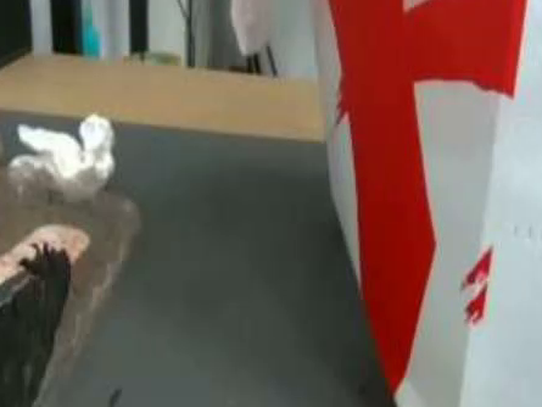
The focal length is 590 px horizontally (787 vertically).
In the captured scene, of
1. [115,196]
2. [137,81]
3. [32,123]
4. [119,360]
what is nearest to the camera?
[119,360]

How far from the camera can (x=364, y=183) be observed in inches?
10.68

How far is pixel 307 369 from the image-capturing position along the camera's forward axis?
1.069 ft

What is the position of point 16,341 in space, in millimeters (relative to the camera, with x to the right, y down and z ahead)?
(-45, 18, 103)

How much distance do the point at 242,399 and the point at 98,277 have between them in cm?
12.8

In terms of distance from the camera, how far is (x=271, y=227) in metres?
0.465

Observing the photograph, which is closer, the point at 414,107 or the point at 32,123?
the point at 414,107

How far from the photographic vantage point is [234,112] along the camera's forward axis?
0.679 m

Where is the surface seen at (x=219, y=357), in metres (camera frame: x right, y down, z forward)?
(-0.029, 0.065, 0.328)

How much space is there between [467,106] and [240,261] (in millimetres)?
226

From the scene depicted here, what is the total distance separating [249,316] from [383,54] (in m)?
0.164

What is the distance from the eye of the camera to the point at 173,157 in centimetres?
55.5

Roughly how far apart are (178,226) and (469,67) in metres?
0.276

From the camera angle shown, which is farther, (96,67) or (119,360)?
(96,67)

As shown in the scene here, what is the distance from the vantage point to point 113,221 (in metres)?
0.440

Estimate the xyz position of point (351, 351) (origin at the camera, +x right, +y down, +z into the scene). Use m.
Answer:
(0.047, 0.065, 0.342)

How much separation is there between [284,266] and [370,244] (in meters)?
0.147

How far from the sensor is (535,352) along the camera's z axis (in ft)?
0.753

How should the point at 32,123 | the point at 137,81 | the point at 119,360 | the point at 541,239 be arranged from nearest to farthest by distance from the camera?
the point at 541,239 < the point at 119,360 < the point at 32,123 < the point at 137,81

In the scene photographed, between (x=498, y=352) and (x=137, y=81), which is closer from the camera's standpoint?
(x=498, y=352)

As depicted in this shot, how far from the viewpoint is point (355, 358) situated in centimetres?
33.6

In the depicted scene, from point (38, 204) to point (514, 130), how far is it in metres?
0.345

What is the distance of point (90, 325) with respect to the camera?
1.112ft
